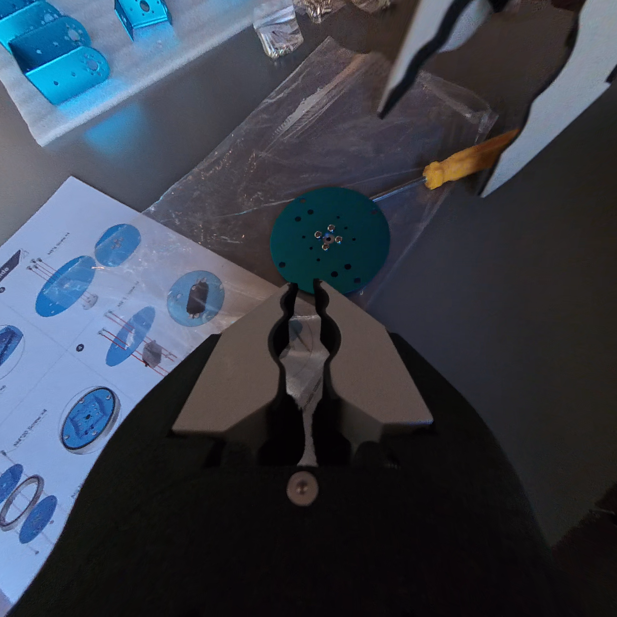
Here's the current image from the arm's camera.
Find the distance between pixel (504,303) and the camera. I need it in millimetres. Number only.
=> 156
In terms of distance to the camera, which is greater: pixel (171,172) or pixel (41,509)?
=> pixel (171,172)
Which is farther from the spot the photo was taken from, pixel (402,434) or pixel (576,238)?
=> pixel (576,238)
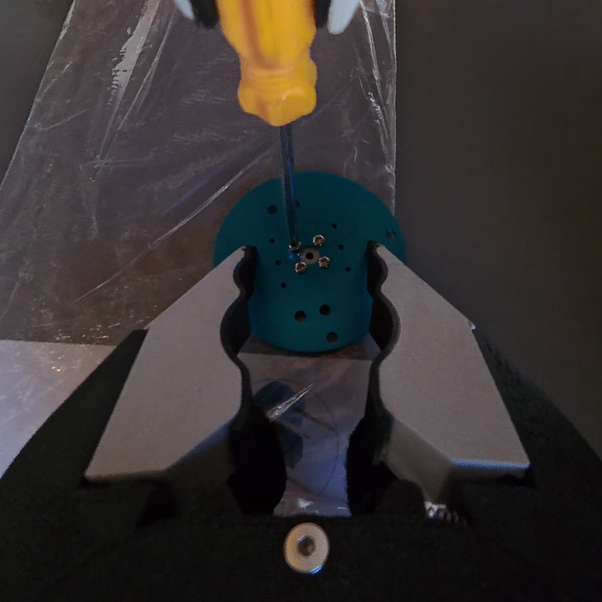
Find the distance between pixel (117,158) and the camera. I need it in millimetres. Number only.
=> 174
In terms of distance to the camera, which is greater: pixel (578,148) or pixel (327,364)?
=> pixel (578,148)
Which is farther from the spot the photo was taken from, pixel (475,143) or pixel (424,460)?
=> pixel (475,143)
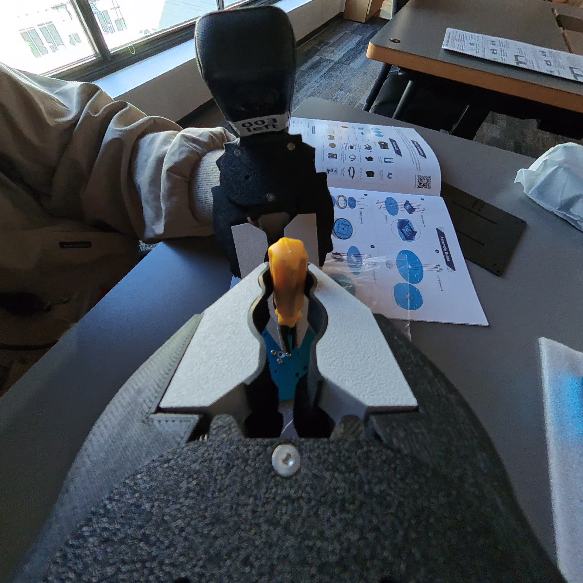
Find the distance between pixel (373,94) and the camera. I need it in millimetres. Number only.
=> 1185
In terms of distance to the camera, which is greater: pixel (314,56) or pixel (573,325)?
=> pixel (314,56)
Which is farther from the spot the photo was taken from, pixel (472,246) or pixel (511,98)?
=> pixel (511,98)
